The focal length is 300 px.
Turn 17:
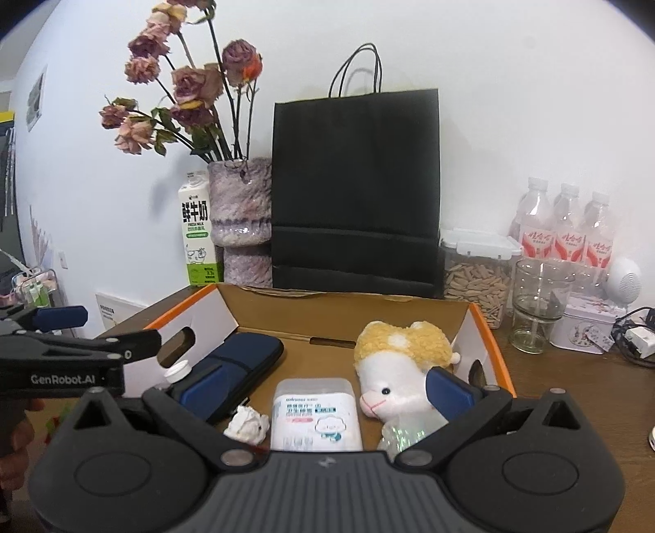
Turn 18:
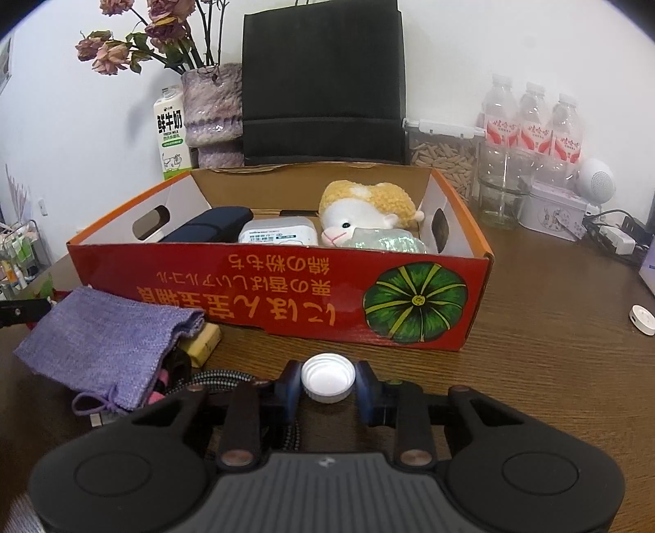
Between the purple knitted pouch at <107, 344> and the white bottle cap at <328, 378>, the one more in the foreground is the white bottle cap.
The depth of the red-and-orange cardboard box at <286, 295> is 0.18 metres.
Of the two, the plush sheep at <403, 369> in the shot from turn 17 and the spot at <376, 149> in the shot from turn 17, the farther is the spot at <376, 149> in the shot from turn 17.
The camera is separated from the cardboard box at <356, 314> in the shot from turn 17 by 0.36 metres.
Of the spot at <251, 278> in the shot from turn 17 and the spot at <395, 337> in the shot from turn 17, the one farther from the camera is the spot at <251, 278> in the shot from turn 17.
